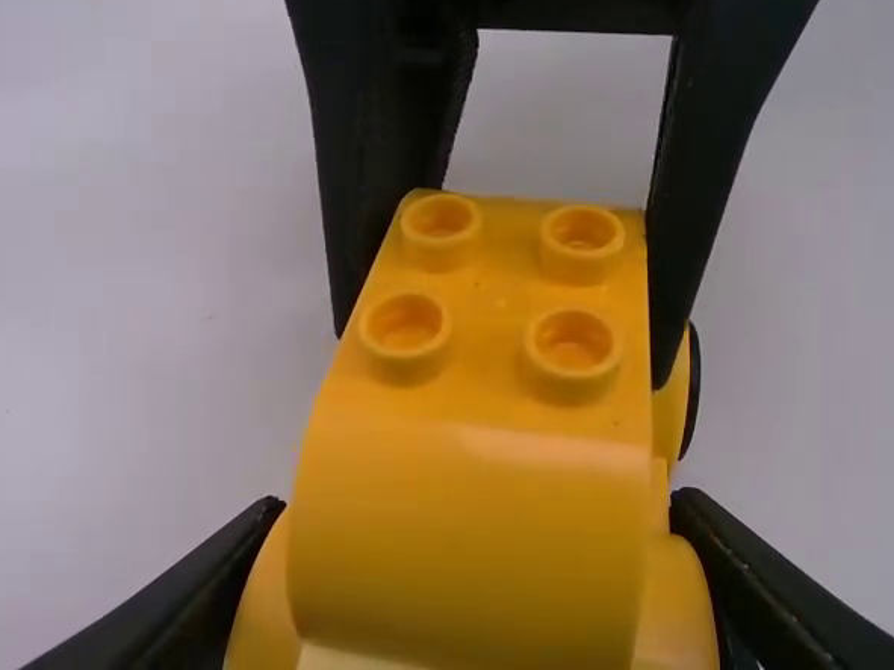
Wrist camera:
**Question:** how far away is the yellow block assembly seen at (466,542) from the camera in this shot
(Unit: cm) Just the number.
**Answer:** 5.4

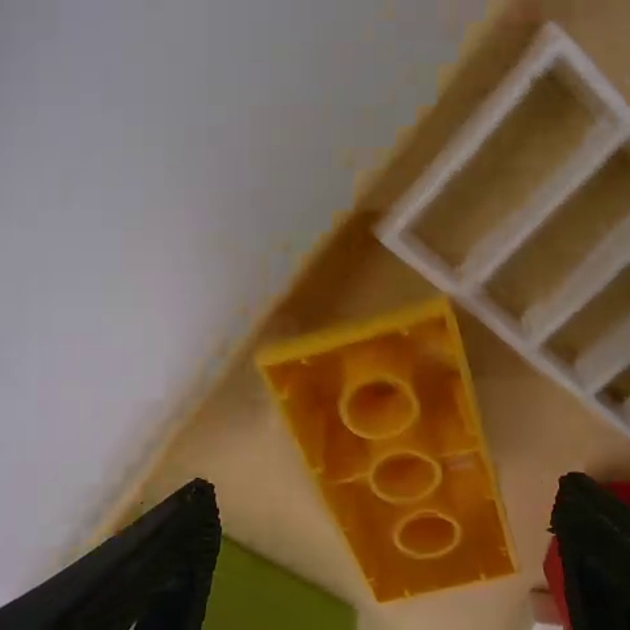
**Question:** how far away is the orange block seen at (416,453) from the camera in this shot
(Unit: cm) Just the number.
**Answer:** 9.5

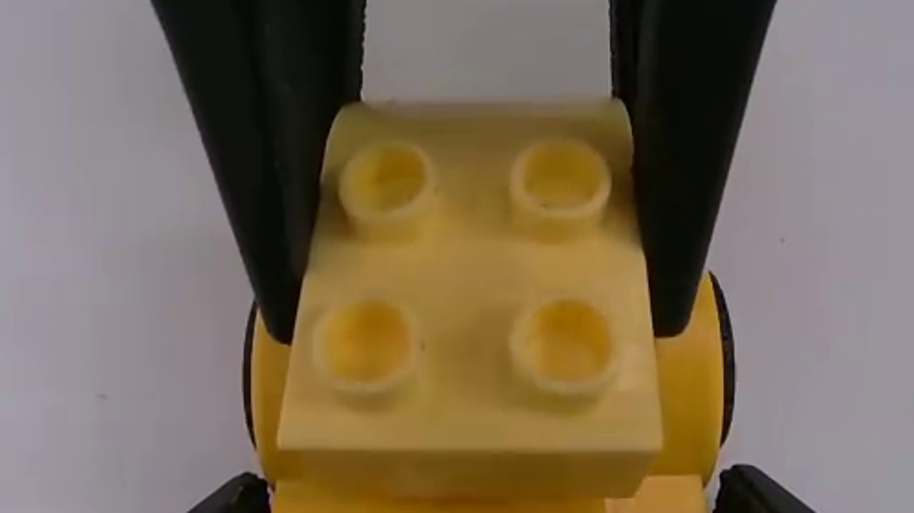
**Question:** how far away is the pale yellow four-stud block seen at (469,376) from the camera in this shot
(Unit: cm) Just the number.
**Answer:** 6.5

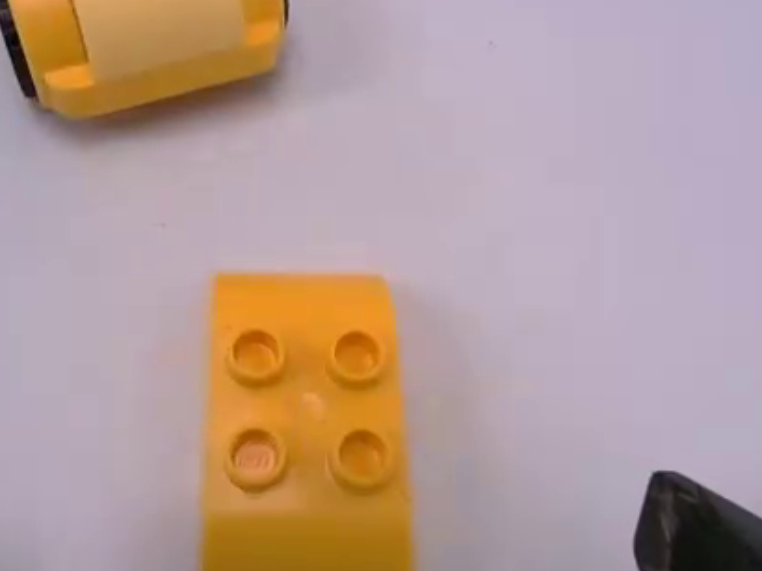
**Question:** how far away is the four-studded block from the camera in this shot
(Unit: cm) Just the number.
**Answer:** 10.9

